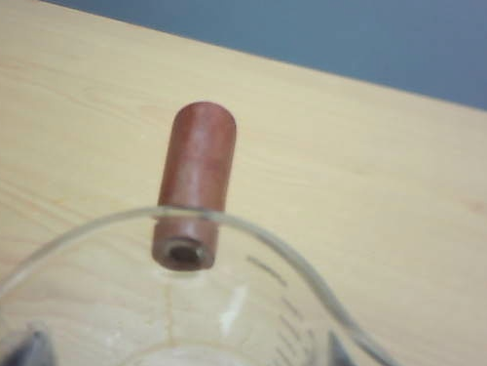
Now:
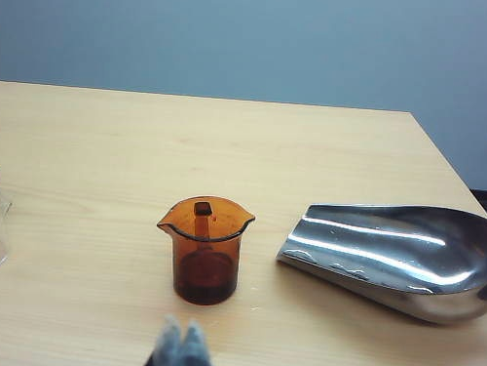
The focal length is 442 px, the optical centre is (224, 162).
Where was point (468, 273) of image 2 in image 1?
out of view
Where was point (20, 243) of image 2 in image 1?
out of view
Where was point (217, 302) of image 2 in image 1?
out of view
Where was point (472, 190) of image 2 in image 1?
out of view
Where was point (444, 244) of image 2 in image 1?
out of view
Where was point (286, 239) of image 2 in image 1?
out of view
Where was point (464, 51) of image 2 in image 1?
out of view
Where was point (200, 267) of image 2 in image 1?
out of view
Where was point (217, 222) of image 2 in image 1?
out of view
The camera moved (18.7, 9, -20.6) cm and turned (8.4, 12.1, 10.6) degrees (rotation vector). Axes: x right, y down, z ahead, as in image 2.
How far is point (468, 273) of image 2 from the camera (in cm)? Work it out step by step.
Same point in image 1: out of view, so can't triangulate
Depth by eye ≈ 32.6 cm
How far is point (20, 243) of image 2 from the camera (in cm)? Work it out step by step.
Same point in image 1: out of view, so can't triangulate
Depth by eye ≈ 38.2 cm
